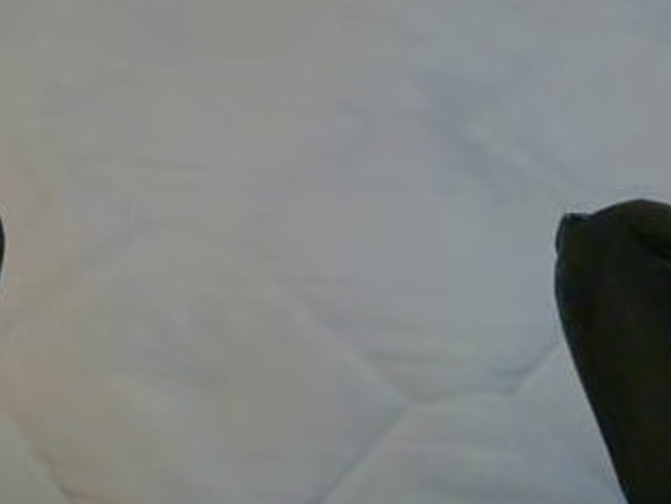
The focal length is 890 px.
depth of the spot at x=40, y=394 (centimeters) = 30.3
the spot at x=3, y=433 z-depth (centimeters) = 29.9
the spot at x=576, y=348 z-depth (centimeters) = 10.6
